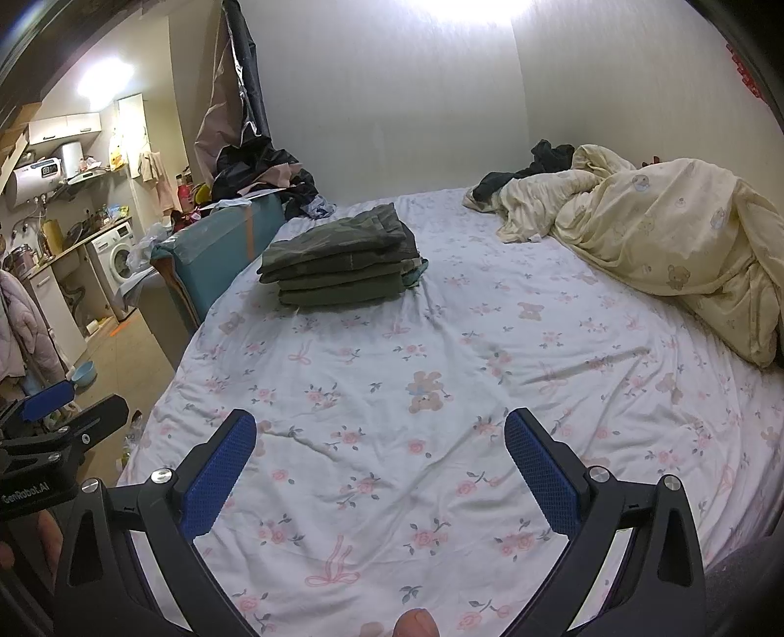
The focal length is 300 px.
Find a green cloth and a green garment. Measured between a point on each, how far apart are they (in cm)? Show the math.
Green cloth: at (385, 286), depth: about 58.1 cm
Green garment: at (347, 261), depth: about 54.8 cm
Gap in the image plane: about 8.2 cm
Depth gap = 58.1 - 54.8 = 3.3 cm
Total distance = sqrt(gap in the image plane^2 + depth gap^2) = sqrt(8.2^2 + 3.3^2) = 8.8 cm
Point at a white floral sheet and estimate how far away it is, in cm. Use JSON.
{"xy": [379, 496], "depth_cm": 27.4}
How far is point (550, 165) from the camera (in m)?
1.00
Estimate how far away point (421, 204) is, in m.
1.29
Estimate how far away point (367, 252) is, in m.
0.55
